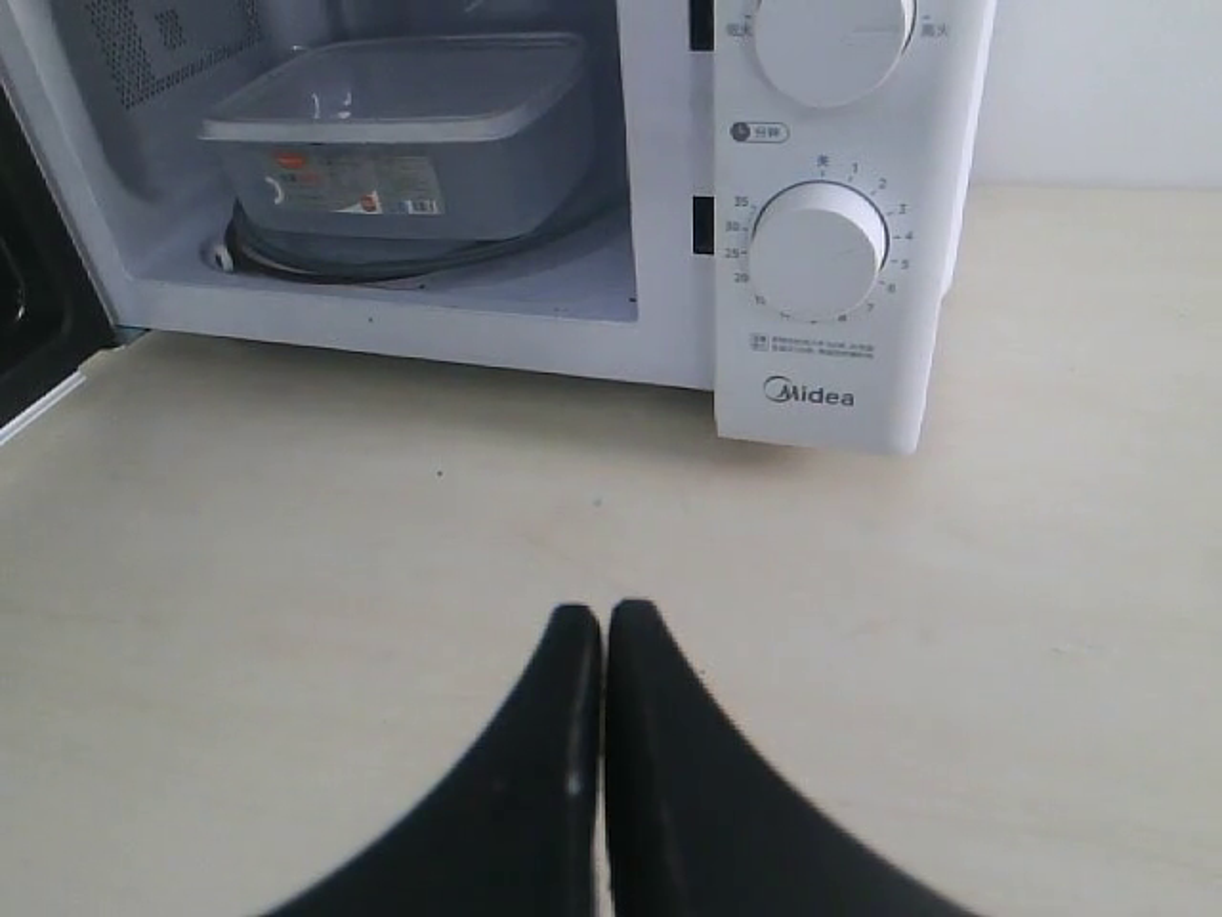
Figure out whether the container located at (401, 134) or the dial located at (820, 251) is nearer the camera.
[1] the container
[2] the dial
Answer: 2
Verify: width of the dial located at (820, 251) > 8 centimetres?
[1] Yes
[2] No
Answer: 2
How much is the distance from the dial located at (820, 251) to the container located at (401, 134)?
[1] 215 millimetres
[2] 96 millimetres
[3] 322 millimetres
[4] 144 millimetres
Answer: 1
